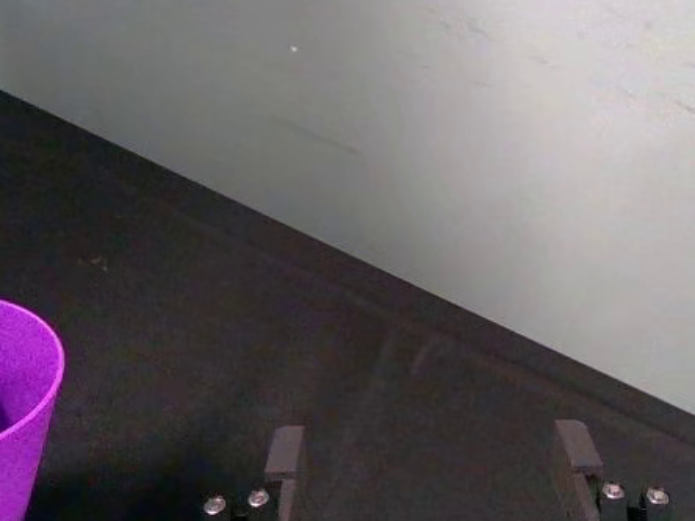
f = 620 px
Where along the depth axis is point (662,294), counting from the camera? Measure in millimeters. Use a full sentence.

The estimated depth of point (662,294) from the camera is 654mm.

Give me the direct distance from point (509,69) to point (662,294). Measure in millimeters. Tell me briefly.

Straight-line distance, point (509,69) to point (662,294): 297mm.

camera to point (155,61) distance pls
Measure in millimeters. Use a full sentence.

The range from the camera to point (155,61) is 769mm.

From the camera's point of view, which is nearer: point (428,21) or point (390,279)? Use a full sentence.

From the camera's viewpoint, the closer of point (428,21) and point (390,279) is point (390,279).

